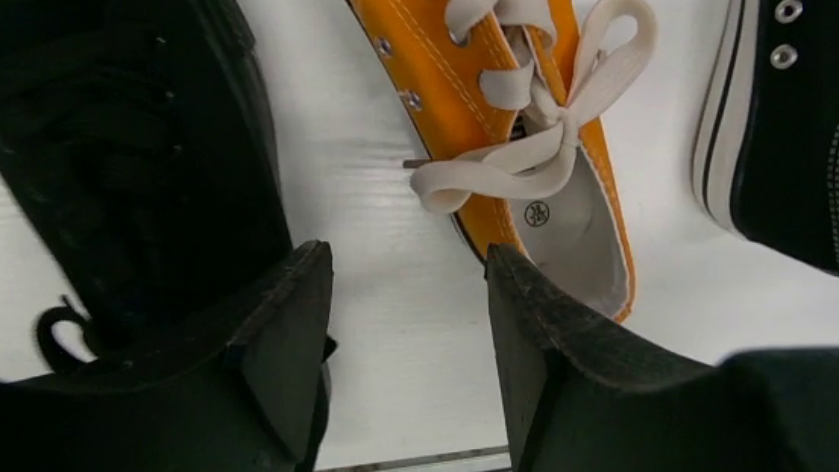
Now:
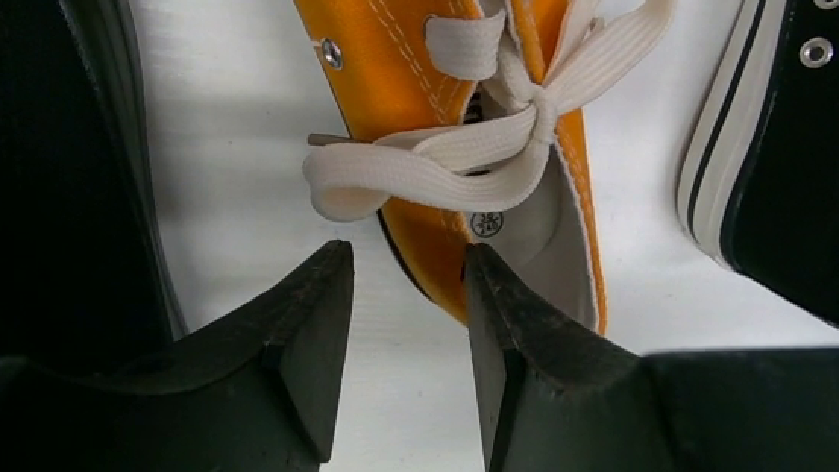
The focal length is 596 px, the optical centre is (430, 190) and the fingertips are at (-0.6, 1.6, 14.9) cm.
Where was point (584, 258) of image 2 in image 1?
[613, 231]
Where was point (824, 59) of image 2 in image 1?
[790, 61]
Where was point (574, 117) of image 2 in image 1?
[593, 125]
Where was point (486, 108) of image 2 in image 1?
[527, 126]
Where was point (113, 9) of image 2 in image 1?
[258, 82]
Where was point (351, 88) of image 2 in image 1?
[428, 123]
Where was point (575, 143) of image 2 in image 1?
[597, 144]
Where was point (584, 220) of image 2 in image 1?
[610, 202]
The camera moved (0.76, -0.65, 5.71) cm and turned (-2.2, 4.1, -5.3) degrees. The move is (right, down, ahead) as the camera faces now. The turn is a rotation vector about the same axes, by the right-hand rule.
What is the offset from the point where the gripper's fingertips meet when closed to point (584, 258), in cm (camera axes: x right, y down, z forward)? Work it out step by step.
Match in image 1: (613, 231)
Lens distortion: small
Without the rotation = (613, 231) rotated by (2.2, -4.1, 5.3) degrees = (564, 222)
Shift in y = 222 - 258 = -36 px
Pixels from centre = 222 - 190 = 32 px
Depth = (focal length * move down - pixels from centre * move ahead) / shift = (596 * (-0.65) - 32 * 5.71) / (-36) = (-387.4 - 182.72) / (-36) = -570.12 / (-36) = 15.8 cm
Right of the camera = (x - centre x) * depth / focal length = (584 - 430) * 15.8 / 596 = 4.1 cm
Down from the camera = (y - centre y) * depth / focal length = (258 - 190) * 15.8 / 596 = 1.8 cm
Offset = (right, down, depth) - fingertips = (4.1, 1.8, 15.8) - (-0.6, 1.6, 14.9) = (4.7, 0.2, 0.9) cm
Would closing now pinch that exact spot? maybe
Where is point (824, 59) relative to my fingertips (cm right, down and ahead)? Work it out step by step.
Match in image 1: (790, 61)
Lens distortion: small
Without the rotation = (790, 61) rotated by (2.2, -4.1, 5.3) degrees = (748, 73)
Shift in x = 748 - 824 = -76 px
Pixels from centre = 748 - 430 = 318 px
Depth = (focal length * move right - pixels from centre * move ahead) / shift = (596 * 0.76 - 318 * 5.71) / (-76) = (452.96 - 1815.78) / (-76) = -1362.82 / (-76) = 17.9 cm
Right of the camera ≈ 12.0 cm
Down from the camera ≈ -4.0 cm
Offset = (right, down, depth) - fingertips = (12.0, -4.0, 17.9) - (-0.6, 1.6, 14.9) = (12.6, -5.6, 3.0) cm
Would closing now pinch that exact spot? no
